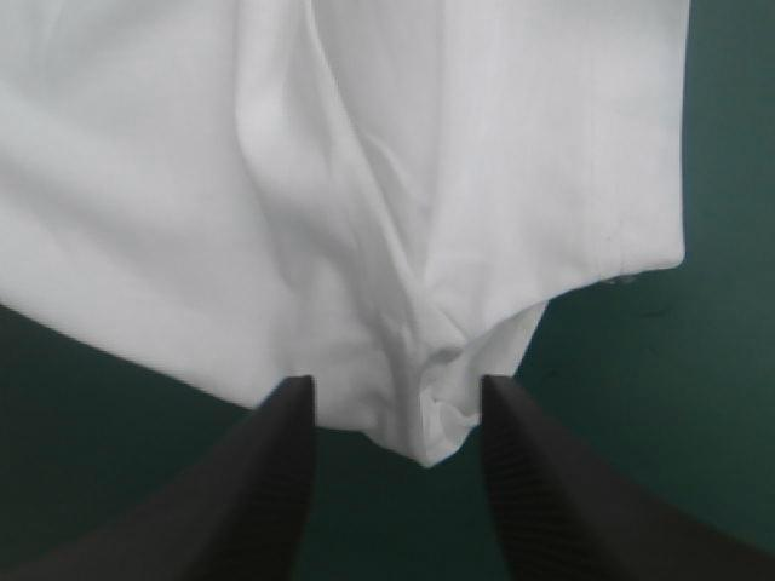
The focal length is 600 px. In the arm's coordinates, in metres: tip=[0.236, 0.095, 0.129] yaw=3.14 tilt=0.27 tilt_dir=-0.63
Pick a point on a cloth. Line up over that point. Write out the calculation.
Cloth: at (348, 193)
Going straight down, the gripper lands at: (426, 348)
Offset right in the image ≈ -0.024 m
Offset up in the image ≈ 0.042 m
Image right, in the arm's axes = (cos(yaw), sin(yaw)) = (cos(3.14), sin(3.14)) = (-1.000, 0.002)
Image up, in the arm's axes = (-sin(yaw), cos(yaw)) = (-0.002, -1.000)
Move = offset right × image right + offset up × image up = -0.024 × (-1.000, 0.002) + 0.042 × (-0.002, -1.000) = (0.024, -0.042) m
Target = tip + move = (0.236, 0.095) + (0.024, -0.042) = (0.260, 0.053) m
Distance to move = √(0.024² + (-0.042)²) = 0.048 m
Lined up before the move (within 0.02 m)? 0.048 ≥ 0.02, so no
